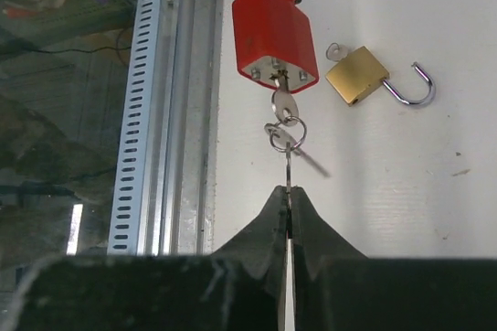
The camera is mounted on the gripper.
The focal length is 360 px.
can u tell if the small brass padlock at pixel 358,73 is left or right of gripper
Answer:
right
What's the depth to the small brass padlock at pixel 358,73? Round it.
Answer:
13 inches
The small red lock closer than 1 inch to the fingertips? Write 1 for yes and 0 for no.
Answer:
0
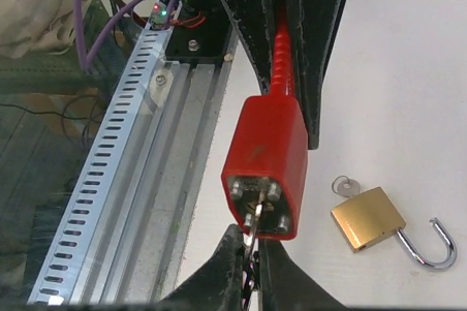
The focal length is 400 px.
can u tell if the padlock at pixel 369,218 is left or right of gripper
Answer:
right
What's the depth to the padlock at pixel 369,218? Round it.
Answer:
13 inches
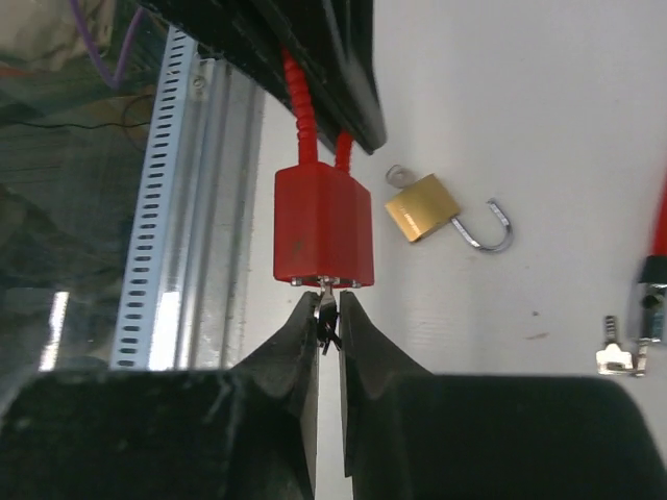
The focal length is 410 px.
can u tell if the key at pixel 615,361 is left or right of gripper
Answer:
right
What's the depth to the key at pixel 615,361? Round it.
Answer:
11 inches
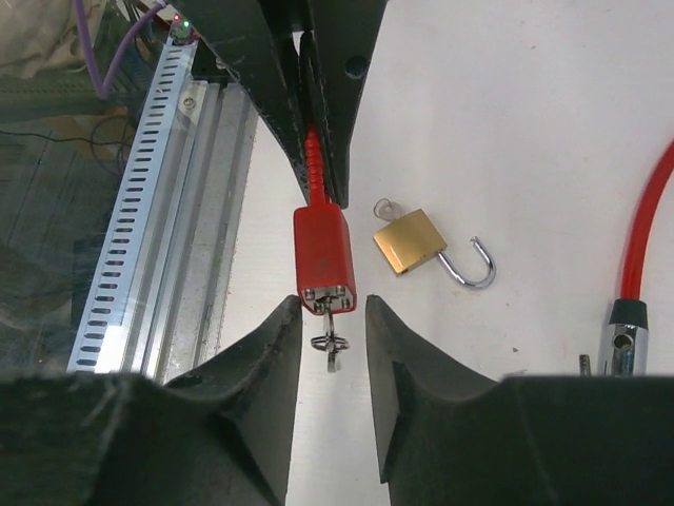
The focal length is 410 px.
can u tell if the small brass padlock at pixel 411,239 is left or right of gripper
Answer:
right
What's the depth to the small brass padlock at pixel 411,239? Round it.
Answer:
13 inches
